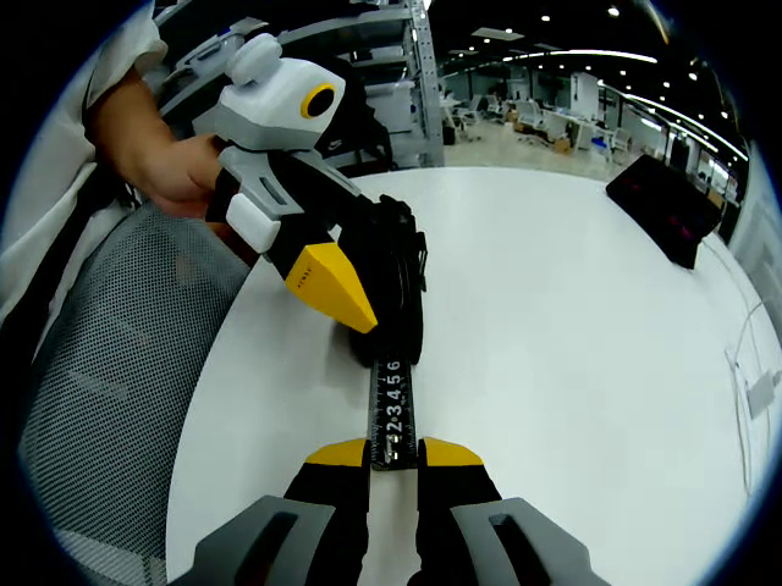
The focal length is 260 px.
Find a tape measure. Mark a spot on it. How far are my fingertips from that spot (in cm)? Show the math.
Where the fingertips would meet: pixel (403, 429), depth ≈ 12.5 cm
Tape measure: pixel (392, 420), depth ≈ 12.6 cm
Ahead = object depth - fingertip depth = 12.6 - 12.5 = 0.1 cm
Right of the fingertips ≈ -0.6 cm
Down from the fingertips ≈ -0.5 cm
Total distance = √(ahead² + right² + down²) = √(0.1² + (-0.6)² + (-0.5)²) = 0.8 cm
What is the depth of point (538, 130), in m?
2.683
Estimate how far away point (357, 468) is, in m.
0.076
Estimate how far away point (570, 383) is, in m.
0.133
